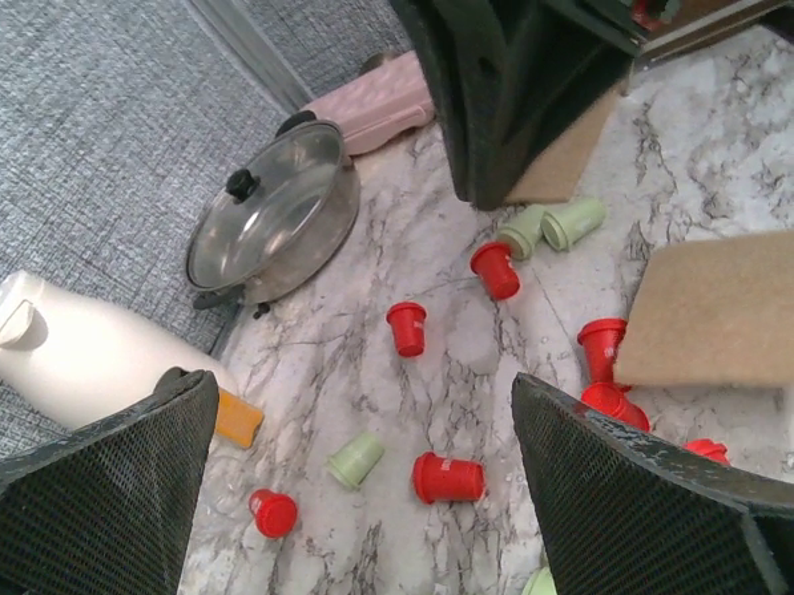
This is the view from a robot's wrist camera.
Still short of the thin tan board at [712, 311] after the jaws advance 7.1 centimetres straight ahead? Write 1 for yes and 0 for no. 1
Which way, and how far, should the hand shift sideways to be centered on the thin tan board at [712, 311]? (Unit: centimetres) Maybe 19.7 centimetres to the right.
